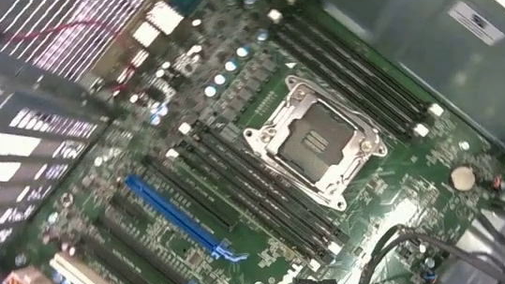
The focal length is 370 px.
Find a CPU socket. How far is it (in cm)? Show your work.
Location: (317, 142)
Edges: (275, 110), (357, 172)
Apparent span = √((357 - 275)² + (172 - 110)²) = 103 px
Actual span ≈ 8.4 cm
Depth = focal length × actual span / apparent span = 370 × 8.4 / 103 = 30.2 cm
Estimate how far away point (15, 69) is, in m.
0.209
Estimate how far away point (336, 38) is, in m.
0.304
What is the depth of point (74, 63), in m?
0.250
